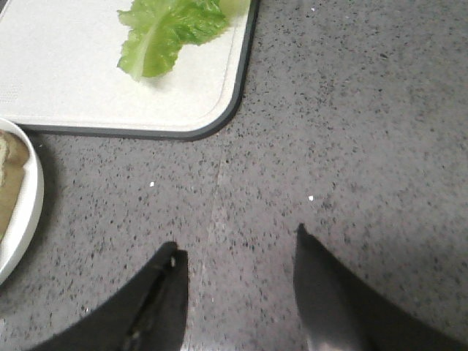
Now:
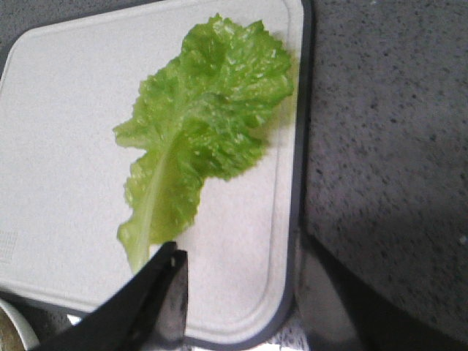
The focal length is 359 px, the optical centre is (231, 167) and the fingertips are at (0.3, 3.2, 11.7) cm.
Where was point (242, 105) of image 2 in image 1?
out of view
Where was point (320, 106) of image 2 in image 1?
[265, 8]
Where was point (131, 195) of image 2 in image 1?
[128, 48]
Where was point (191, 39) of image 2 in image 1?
out of view
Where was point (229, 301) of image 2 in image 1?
[193, 109]
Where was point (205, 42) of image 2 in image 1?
out of view
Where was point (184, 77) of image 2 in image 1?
out of view
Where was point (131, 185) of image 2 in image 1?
[128, 44]
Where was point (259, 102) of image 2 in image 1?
out of view
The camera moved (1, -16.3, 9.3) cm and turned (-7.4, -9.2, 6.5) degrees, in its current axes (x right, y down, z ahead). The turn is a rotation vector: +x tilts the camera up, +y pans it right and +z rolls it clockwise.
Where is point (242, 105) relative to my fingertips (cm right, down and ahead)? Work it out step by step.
Same point in image 1: out of view, so can't triangulate
Depth by eye ~ 21.4 cm
Right of the camera = (x - centre x) * depth / focal length = (242 - 231) * 21.4 / 359 = 0.7 cm
Down from the camera = (y - centre y) * depth / focal length = (105 - 167) * 21.4 / 359 = -3.7 cm
Offset = (right, down, depth) - fingertips = (0.7, -3.7, 21.4) - (0.3, 3.2, 11.7) = (0.4, -6.9, 9.7) cm
Would closing now pinch that exact spot? no
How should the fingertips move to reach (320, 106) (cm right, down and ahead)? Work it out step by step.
Same point in image 1: (265, 8)
Lens distortion: small
Corrected for the turn = (265, 8) rotated by (7.4, 9.2, -6.5) degrees = (306, -63)
Parallax in y = -63 - 106 = -169 px
Pixels from centre = -63 - 167 = -230 px
Depth = (focal length * move down - pixels from centre * move ahead) / parallax = (359 * (-16.3) - (-230) * 9.3) / (-169) = (-5851.7 - (-2139)) / (-169) = -3712.7 / (-169) = 22.0 cm
Right of the camera = (x - centre x) * depth / focal length = (320 - 231) * 22.0 / 359 = 5.5 cm
Down from the camera = (y - centre y) * depth / focal length = (106 - 167) * 22.0 / 359 = -3.7 cm
Offset = (right, down, depth) - fingertips = (5.5, -3.7, 22.0) - (0.3, 3.2, 11.7) = (5.2, -6.9, 10.3) cm
Would closing now pinch that exact spot? no
